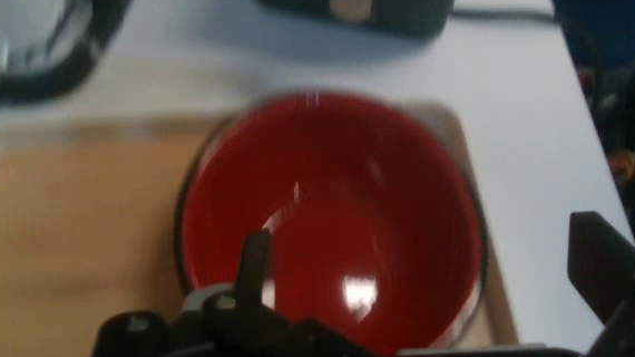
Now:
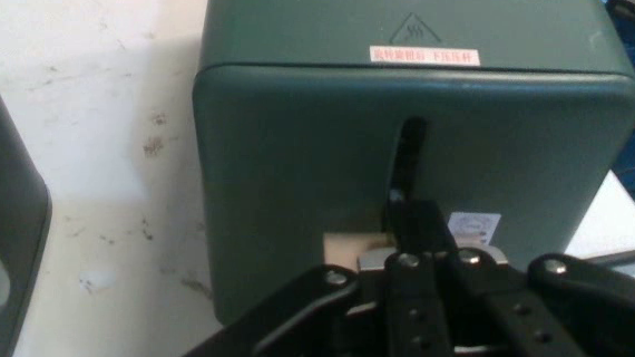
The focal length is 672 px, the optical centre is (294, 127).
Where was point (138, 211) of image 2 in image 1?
out of view
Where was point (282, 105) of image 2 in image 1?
out of view
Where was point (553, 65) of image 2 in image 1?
out of view
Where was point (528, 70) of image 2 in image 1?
out of view
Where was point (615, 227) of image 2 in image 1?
[524, 3]
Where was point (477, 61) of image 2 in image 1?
out of view
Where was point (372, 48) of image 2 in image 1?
out of view
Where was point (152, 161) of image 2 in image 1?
out of view
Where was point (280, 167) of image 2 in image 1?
out of view
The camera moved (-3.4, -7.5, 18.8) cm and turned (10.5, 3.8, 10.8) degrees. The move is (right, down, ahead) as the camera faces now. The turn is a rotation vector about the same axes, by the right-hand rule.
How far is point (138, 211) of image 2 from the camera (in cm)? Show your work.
Match in image 1: out of view, so can't triangulate
Estimated depth ≈ 33.5 cm
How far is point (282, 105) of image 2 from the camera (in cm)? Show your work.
Match in image 1: out of view, so can't triangulate
Estimated depth ≈ 18.2 cm
